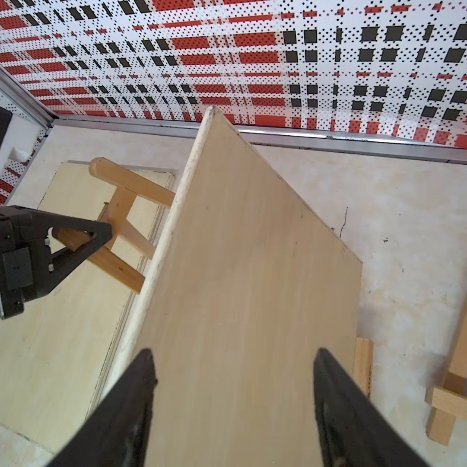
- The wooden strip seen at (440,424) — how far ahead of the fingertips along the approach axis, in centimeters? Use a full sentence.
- In the gripper's forward direction, the gap from the tips to the wooden strip seen at (440,424) measures 12.8 cm.
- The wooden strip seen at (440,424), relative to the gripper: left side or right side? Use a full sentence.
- The lateral correction needed for the wooden strip seen at (440,424) is to the right.
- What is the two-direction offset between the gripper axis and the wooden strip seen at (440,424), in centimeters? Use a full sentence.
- To center the wooden strip seen at (440,424) on the tool axis, the gripper moves 23.6 cm to the right and 26.5 cm down.
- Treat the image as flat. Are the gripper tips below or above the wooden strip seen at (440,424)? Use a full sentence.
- The gripper tips appear above the wooden strip seen at (440,424) in the image.
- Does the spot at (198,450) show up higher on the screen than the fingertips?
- No.
